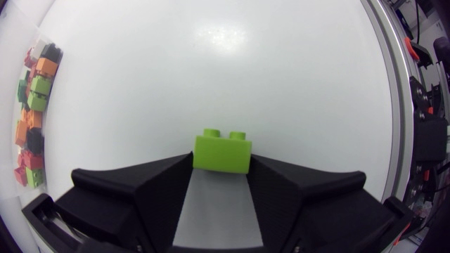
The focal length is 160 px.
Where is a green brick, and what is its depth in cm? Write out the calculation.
Location: (222, 154)
Edges: (194, 148), (250, 153)
Size in pixels = sqrt((250 - 194)**2 + (153 - 148)**2) = 56 px
Physical size ~ 3.3 cm
Depth = focal length * physical size / size in pixels = 160 * 3.3 / 56 = 9.4 cm
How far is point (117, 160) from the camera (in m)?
0.12
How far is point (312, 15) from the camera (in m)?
0.13
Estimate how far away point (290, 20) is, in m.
0.13
